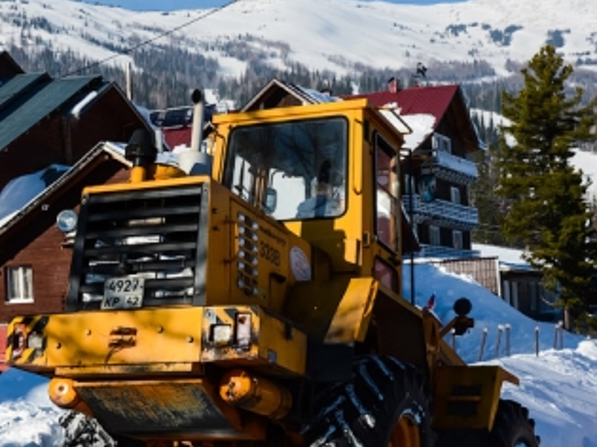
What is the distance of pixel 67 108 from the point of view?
42812 millimetres

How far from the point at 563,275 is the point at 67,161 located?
72.6 ft

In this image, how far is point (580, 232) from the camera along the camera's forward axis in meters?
49.8

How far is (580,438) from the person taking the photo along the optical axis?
68.4 ft

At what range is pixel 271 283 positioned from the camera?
780cm

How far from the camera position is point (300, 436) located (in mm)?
7943

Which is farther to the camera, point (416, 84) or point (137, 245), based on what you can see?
point (416, 84)

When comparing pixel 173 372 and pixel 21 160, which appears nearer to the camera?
pixel 173 372

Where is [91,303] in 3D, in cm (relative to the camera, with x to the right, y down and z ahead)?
(-141, 55, 759)

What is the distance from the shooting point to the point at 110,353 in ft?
23.5

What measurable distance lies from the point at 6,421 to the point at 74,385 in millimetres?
5393

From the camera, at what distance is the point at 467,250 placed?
2467 inches

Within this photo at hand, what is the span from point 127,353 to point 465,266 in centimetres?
4507

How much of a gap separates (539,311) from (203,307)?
52.4 metres

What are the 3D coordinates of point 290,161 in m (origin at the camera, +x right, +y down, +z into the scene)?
(-0.06, -0.49, 8.96)

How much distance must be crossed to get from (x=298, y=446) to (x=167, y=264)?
5.61ft

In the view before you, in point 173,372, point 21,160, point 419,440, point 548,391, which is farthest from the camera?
point 21,160

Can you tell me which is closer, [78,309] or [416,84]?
[78,309]

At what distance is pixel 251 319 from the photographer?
22.3 feet

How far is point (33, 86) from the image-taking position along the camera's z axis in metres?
44.6

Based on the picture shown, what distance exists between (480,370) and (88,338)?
392cm

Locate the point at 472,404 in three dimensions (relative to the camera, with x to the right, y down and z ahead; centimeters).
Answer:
(149, 155, 960)

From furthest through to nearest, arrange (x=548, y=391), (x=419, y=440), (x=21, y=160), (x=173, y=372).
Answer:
(x=21, y=160)
(x=548, y=391)
(x=419, y=440)
(x=173, y=372)
